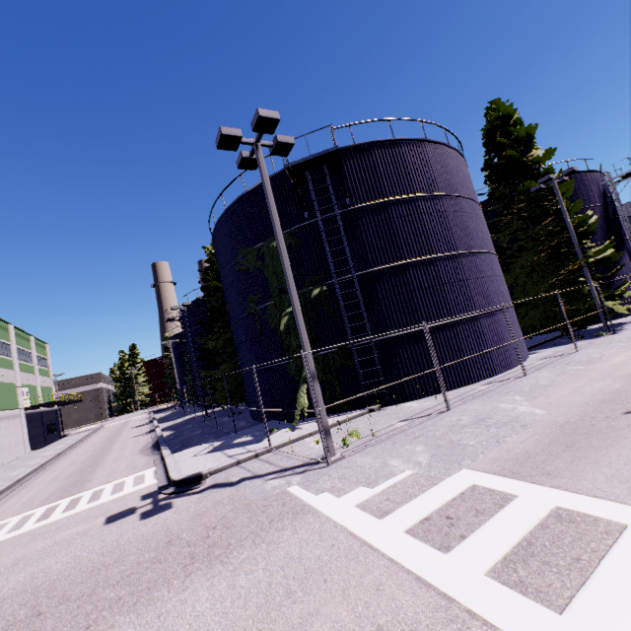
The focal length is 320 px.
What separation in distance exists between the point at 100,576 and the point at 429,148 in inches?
773

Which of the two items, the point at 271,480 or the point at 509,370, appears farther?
the point at 509,370

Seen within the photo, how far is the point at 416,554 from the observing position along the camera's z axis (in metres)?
4.48

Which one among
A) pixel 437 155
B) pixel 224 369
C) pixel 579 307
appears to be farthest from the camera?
pixel 224 369

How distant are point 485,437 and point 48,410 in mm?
59338

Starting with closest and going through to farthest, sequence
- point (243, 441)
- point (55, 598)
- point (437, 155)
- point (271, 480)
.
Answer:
point (55, 598) → point (271, 480) → point (243, 441) → point (437, 155)

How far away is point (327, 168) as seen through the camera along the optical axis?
14.5m

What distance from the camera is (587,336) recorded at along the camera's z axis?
63.9ft

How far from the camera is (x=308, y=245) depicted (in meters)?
15.1

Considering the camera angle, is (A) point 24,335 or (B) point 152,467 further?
(A) point 24,335

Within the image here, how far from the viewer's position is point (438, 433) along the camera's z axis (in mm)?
8875

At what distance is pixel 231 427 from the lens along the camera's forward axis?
18.7 metres

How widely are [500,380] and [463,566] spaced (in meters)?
11.3

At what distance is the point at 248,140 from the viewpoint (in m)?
9.90

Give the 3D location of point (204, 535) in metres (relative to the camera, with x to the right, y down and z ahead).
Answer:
(-2.31, 4.59, 6.58)

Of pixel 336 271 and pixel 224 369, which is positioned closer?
pixel 336 271

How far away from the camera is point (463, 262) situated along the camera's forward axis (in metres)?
15.4

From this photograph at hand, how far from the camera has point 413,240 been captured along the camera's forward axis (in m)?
14.8

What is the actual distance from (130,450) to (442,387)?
19.9 metres

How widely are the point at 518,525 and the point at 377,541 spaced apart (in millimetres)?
2069

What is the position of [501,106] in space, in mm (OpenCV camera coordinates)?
(13346, -14974, 22656)

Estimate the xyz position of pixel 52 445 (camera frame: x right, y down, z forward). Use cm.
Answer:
(-3248, 1603, 3900)

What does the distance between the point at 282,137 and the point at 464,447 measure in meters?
10.4
